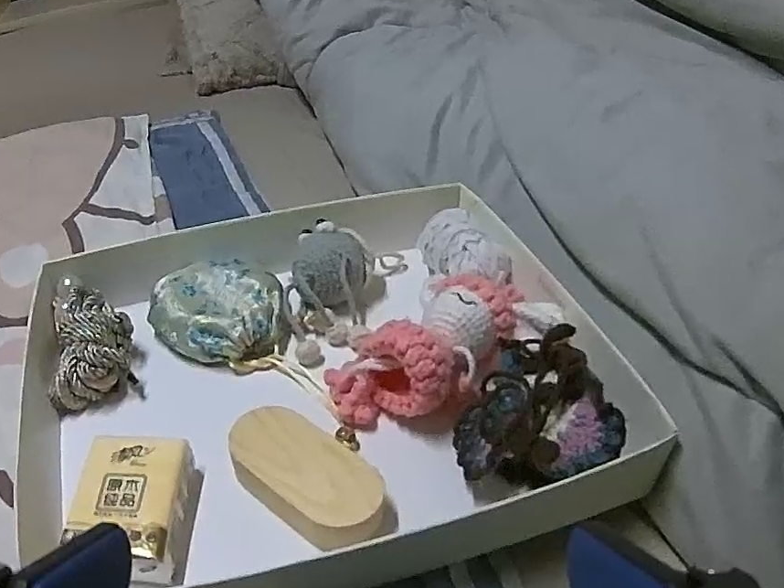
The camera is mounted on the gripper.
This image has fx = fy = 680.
Pulling the white shallow tray located at column 40, row 431 toward the side edge of the photo it's closest to: right or left?
A) left
B) right
A
Turn this photo 90° to the right: does the blue-green pouch end up below or above the dark crochet flower located at column 538, row 426?
A) below
B) above
B
Project the centers of the dark crochet flower located at column 538, row 426 and the blue-green pouch onto the image's horizontal axis. Which end of the resulting interval, left or right, comes from the blue-green pouch?
A) right
B) left
B
Ignoring the half of the frame that the yellow tissue pack is missing from, which half remains to look at, right or left?
A) right
B) left
B
If the image were rotated 180 degrees, which side of the yellow tissue pack would the grey crochet toy be on, right or left?
A) right
B) left
B
Is the white shallow tray located at column 40, row 431 closest to the right or left edge of the photo?
A) left
B) right
A
